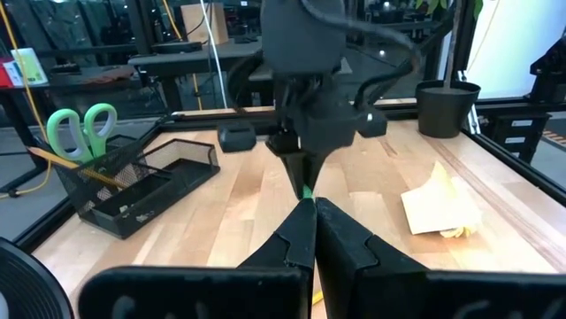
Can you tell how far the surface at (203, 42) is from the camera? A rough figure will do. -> 112 cm
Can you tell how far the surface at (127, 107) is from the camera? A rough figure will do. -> 338 cm
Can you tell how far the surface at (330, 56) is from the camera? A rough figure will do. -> 21 cm
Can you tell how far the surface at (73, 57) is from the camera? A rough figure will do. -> 304 cm
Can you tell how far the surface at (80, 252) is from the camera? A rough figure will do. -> 36 cm
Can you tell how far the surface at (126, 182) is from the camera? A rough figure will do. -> 45 cm
